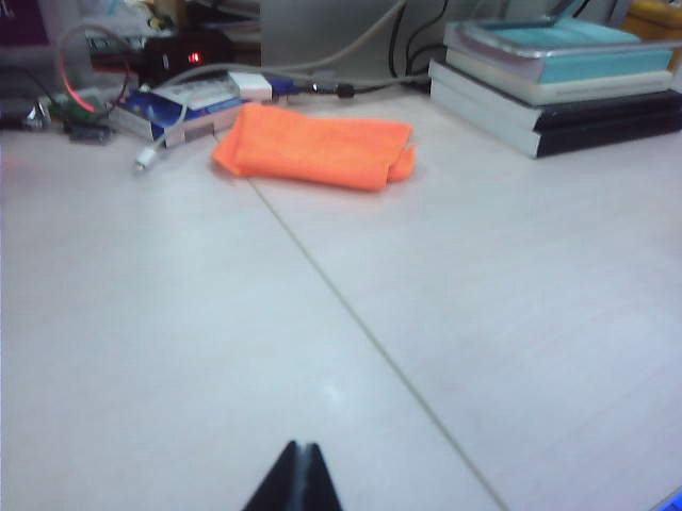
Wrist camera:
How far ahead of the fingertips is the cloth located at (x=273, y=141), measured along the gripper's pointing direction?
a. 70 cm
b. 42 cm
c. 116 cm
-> b
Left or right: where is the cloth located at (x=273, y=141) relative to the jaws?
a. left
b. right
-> a
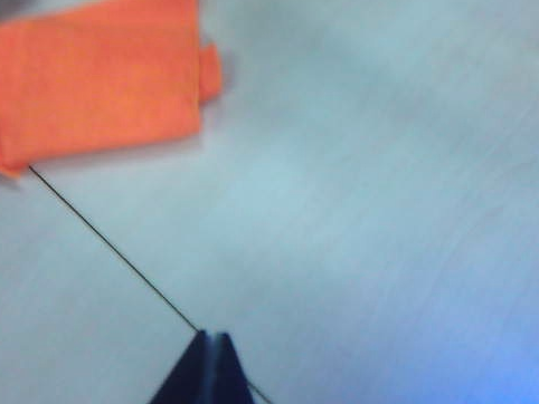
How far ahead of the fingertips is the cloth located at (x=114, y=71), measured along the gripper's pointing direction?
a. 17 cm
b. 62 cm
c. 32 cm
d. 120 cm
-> c
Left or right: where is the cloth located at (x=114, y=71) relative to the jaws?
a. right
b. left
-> b
